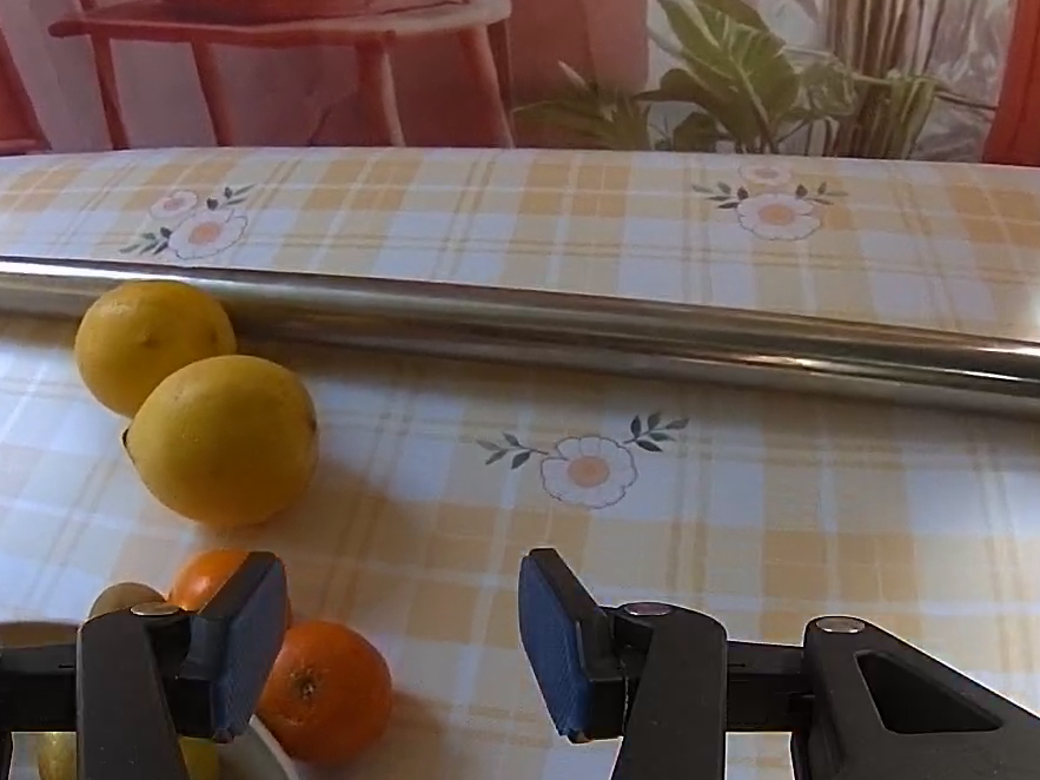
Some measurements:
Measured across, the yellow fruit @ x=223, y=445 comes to 6 centimetres.
